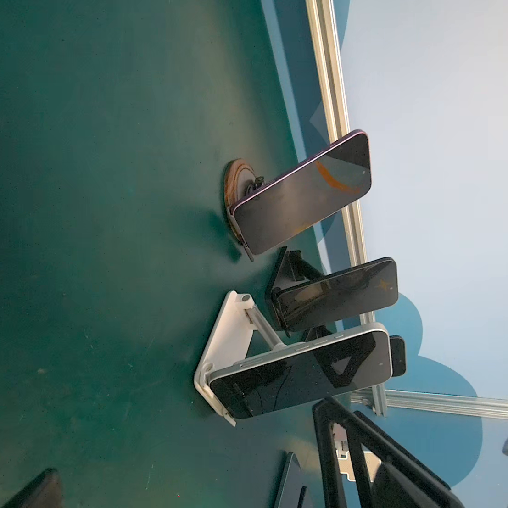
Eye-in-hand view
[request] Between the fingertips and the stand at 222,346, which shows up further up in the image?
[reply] In the image, the stand at 222,346 appears further up.
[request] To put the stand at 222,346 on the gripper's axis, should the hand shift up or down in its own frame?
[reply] Shift down.
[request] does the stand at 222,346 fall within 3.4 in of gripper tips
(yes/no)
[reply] No.
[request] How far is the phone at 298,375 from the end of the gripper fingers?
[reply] The gap is 17 cm.
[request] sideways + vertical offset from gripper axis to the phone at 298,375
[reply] It's 7 cm right and 8 cm down in the gripper's frame.
